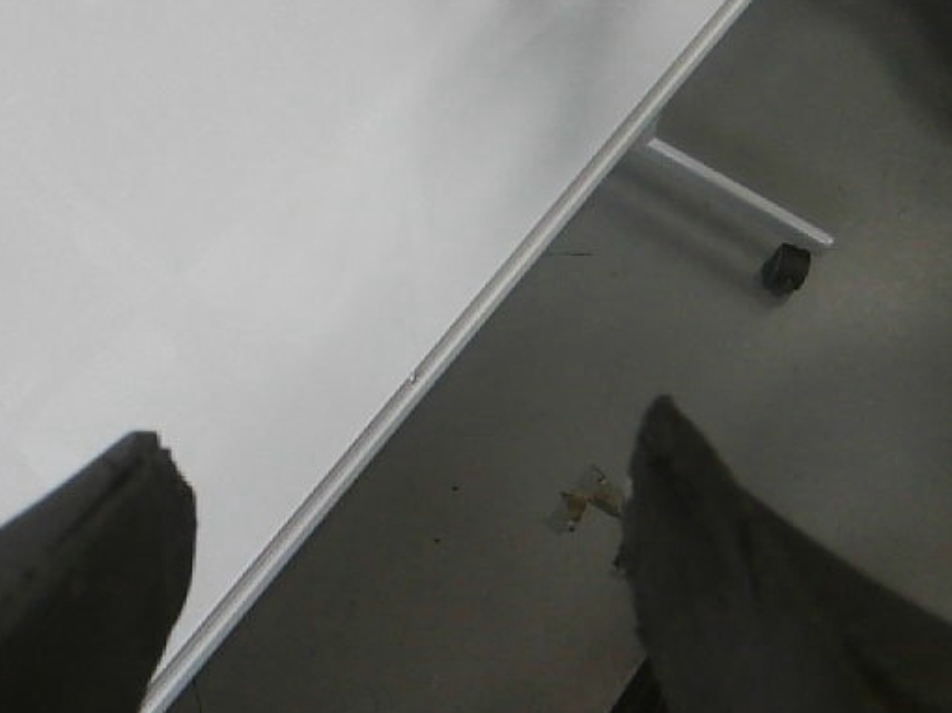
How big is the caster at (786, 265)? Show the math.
Real size ≈ 7.2 cm
Edge pixels: (773, 294), (796, 247)
Apparent size = √((796 - 773)² + (294 - 247)²) = 52 px
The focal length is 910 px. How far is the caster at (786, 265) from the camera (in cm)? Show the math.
Depth = focal length × real size / apparent size = 910 × 7.2 / 52 = 126.0 cm
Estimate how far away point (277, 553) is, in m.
0.470
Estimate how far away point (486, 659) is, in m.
1.083
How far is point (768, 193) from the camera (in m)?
1.348
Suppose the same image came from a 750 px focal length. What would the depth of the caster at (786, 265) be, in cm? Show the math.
Depth = focal length × real size / apparent size = 750 × 7.2 / 52 = 103.8 cm
